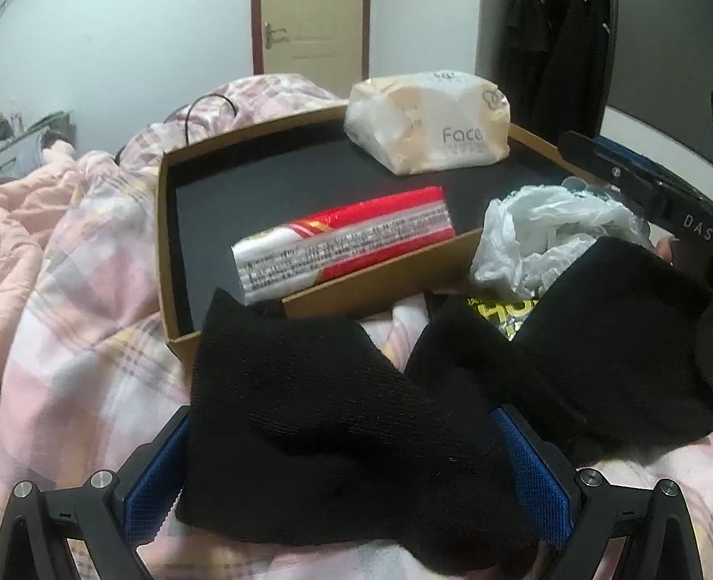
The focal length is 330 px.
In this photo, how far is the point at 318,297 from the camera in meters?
0.132

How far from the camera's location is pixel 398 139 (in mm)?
247

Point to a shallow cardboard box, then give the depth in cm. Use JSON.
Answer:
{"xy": [164, 254], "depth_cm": 15.6}

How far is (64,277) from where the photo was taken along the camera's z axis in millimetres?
124

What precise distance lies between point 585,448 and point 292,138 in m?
0.329

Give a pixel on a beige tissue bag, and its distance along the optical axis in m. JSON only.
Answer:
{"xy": [428, 124], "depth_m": 0.248}

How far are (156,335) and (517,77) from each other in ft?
4.607

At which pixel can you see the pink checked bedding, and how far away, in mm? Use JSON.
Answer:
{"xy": [88, 333], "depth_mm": 121}

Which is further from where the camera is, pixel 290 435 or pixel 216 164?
pixel 216 164

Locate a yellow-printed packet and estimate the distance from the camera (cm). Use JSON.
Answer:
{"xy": [501, 314], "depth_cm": 13.9}

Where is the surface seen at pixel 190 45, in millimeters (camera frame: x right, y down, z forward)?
(-988, -1518, 1435)

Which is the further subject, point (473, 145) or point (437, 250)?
point (473, 145)

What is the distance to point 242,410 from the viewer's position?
0.290ft

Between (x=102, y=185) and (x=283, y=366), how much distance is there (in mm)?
195

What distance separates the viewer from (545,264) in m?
0.134

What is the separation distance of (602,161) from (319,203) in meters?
0.185

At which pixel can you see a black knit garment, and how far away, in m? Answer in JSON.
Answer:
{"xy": [342, 430], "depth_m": 0.083}

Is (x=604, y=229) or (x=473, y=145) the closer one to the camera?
(x=604, y=229)

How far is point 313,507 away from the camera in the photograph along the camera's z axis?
8.0 cm

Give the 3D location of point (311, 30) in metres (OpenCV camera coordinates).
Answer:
(-0.293, -1.825, 1.788)

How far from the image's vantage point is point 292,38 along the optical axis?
5.776 feet

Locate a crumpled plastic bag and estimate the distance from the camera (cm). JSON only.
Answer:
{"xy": [548, 238], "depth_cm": 13.4}

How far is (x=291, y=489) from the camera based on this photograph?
0.081m
